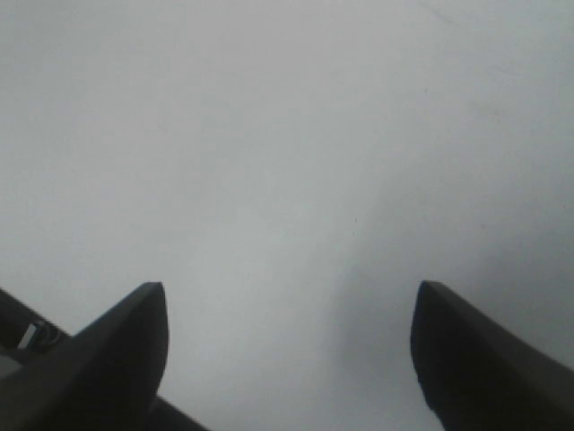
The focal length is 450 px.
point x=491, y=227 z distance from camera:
228 mm
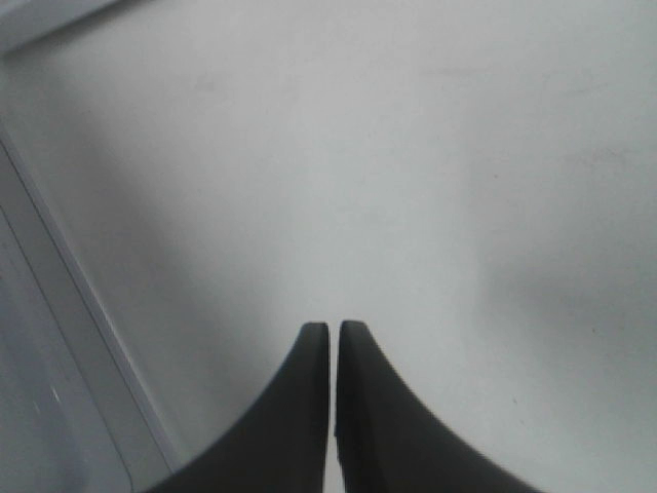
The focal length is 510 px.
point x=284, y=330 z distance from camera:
231 mm
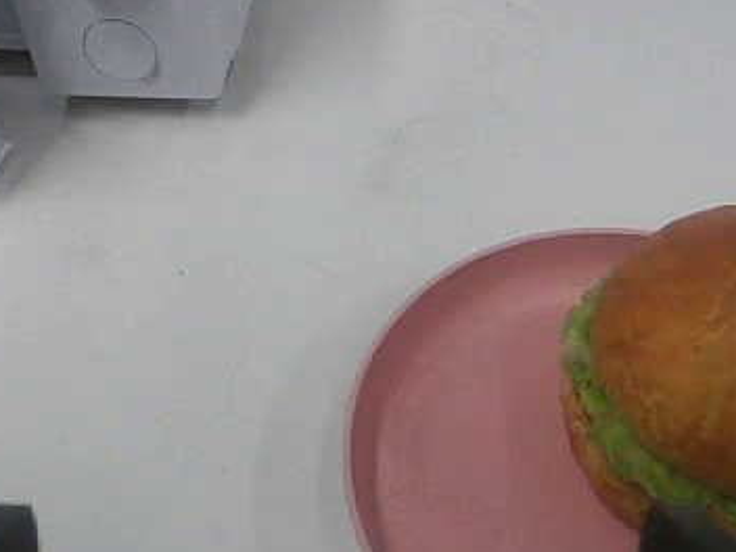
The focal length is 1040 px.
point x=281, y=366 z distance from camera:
435 mm
